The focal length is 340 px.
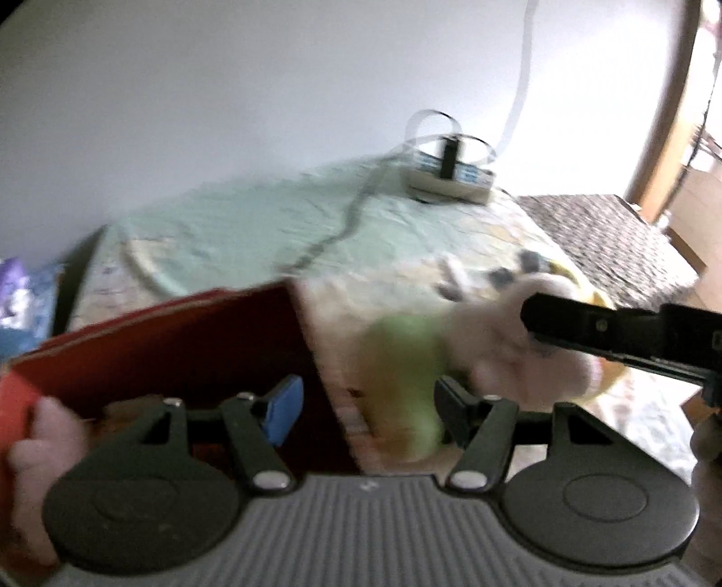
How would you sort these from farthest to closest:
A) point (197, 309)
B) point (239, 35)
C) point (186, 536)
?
point (239, 35)
point (197, 309)
point (186, 536)

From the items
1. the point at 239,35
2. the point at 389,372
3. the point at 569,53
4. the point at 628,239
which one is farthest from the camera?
the point at 628,239

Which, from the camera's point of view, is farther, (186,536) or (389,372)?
(389,372)

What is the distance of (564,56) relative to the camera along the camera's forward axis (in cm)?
53.9

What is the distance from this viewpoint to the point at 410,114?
581mm

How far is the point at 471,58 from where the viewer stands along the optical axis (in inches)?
20.23

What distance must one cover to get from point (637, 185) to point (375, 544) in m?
1.503

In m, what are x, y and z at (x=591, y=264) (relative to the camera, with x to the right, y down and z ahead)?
(0.518, -0.085, 0.671)

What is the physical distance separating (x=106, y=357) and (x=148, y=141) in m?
0.428

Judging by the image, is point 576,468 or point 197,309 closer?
point 576,468

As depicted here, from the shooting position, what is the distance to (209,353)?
9.68 inches

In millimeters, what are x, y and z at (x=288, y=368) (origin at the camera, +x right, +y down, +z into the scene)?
(-73, 59, 285)

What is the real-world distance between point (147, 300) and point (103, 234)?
0.247m

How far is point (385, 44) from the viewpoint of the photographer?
45.8 centimetres

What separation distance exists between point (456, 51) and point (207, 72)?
0.447m

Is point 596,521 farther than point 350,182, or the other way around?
point 350,182

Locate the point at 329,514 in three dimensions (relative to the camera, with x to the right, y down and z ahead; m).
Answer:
(-0.008, 0.037, 0.050)

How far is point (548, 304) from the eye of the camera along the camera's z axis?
120 mm

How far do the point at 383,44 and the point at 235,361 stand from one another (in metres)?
0.546

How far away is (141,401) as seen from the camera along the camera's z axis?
245 millimetres

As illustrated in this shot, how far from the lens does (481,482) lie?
5.9 cm

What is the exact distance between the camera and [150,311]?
201 millimetres

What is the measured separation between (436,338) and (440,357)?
19 millimetres
